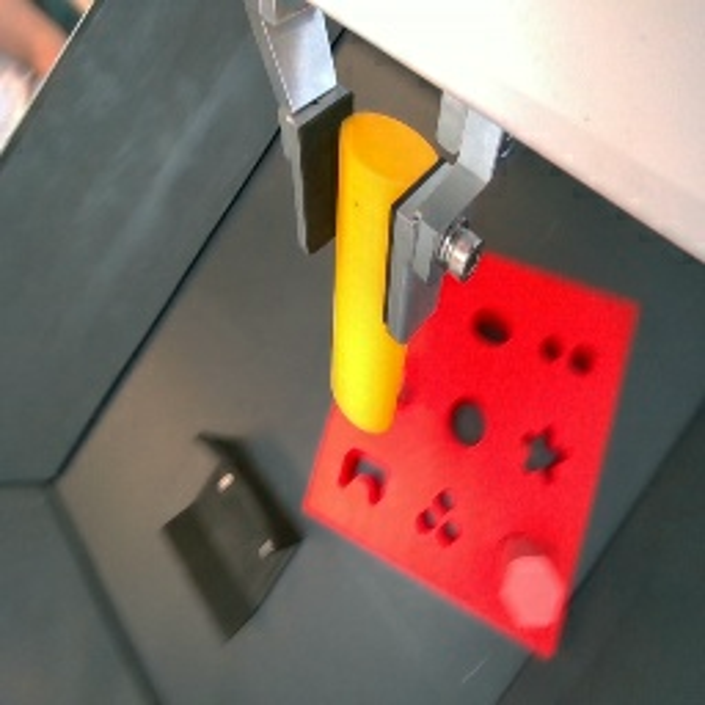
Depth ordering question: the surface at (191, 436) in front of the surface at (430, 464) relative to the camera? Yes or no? no
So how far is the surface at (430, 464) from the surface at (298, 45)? Roughly 0.316 m.
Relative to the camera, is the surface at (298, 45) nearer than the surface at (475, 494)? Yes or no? yes
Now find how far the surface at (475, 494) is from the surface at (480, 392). roughly 0.067 m
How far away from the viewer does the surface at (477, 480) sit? Maybe 0.374 m.
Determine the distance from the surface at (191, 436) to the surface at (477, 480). I'd say 0.336 m.
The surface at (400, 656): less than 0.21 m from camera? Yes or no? no
